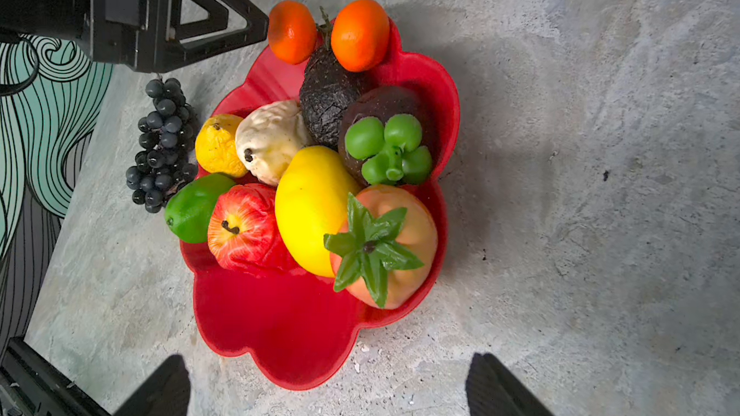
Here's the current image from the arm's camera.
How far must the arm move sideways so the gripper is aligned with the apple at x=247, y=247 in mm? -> left 54
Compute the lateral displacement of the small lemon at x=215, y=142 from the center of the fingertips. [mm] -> left 94
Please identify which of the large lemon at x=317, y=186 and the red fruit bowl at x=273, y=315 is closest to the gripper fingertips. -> large lemon
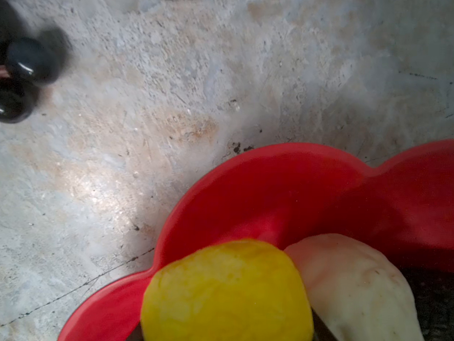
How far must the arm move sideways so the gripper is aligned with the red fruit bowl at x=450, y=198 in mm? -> right 101
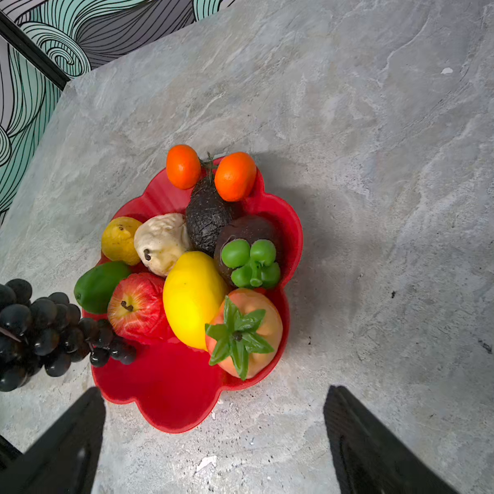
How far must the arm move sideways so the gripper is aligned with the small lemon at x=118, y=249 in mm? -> left 107
